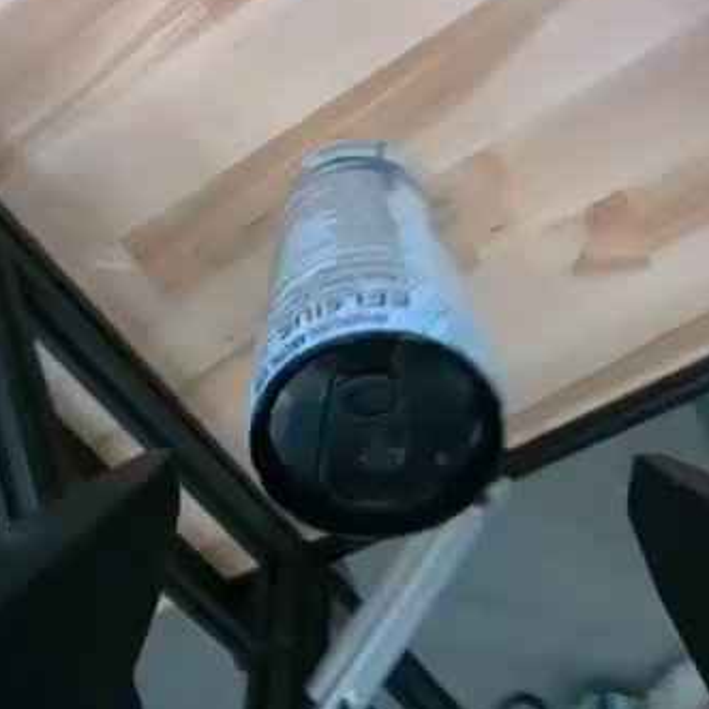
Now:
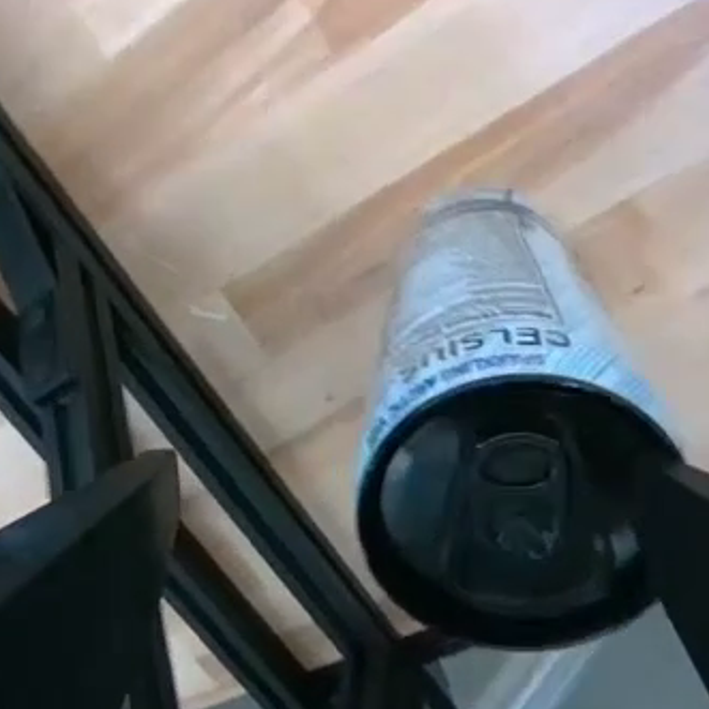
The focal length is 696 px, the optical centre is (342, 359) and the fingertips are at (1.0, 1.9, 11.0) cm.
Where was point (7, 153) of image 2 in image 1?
out of view
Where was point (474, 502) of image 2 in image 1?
[341, 430]
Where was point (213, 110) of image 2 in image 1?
[100, 68]
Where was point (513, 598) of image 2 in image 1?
[377, 501]
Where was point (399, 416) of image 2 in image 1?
[278, 367]
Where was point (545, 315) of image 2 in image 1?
[392, 278]
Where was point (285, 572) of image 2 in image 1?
[201, 496]
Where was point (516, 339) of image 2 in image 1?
[366, 302]
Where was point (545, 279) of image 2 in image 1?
[398, 240]
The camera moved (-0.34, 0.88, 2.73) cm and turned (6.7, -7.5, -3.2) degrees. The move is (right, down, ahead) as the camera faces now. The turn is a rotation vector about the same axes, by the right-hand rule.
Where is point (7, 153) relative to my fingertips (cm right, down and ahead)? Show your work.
Same point in image 1: out of view, so can't triangulate
Depth by eye: about 23.9 cm
Right of the camera: about -11.6 cm
Down from the camera: about -7.2 cm
Offset = (right, down, depth) - fingertips = (-11.6, -7.2, 23.9) - (1.0, 1.9, 11.0) = (-12.6, -9.1, 12.9) cm
Between the fingers? no
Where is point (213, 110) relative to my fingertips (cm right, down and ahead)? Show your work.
Same point in image 1: (100, 68)
Lens distortion: small
Without the rotation = (100, 68) rotated by (-6.7, 7.5, 3.2) degrees = (219, 158)
Disparity in y = 158 - 110 = 48 px
Pixels from centre = 158 - 359 = -201 px
Depth = (focal length * move down - pixels from centre * move ahead) / disparity = (696 * 0.88 - (-201) * 2.73) / 48 = (612.48 - (-548.73)) / 48 = 1161.21 / 48 = 24.2 cm
Right of the camera = (x - centre x) * depth / focal length = (213 - 342) * 24.2 / 696 = -4.5 cm
Down from the camera = (y - centre y) * depth / focal length = (110 - 359) * 24.2 / 696 = -8.7 cm
Offset = (right, down, depth) - fingertips = (-4.5, -8.7, 24.2) - (1.0, 1.9, 11.0) = (-5.5, -10.6, 13.2) cm
Between the fingers? no
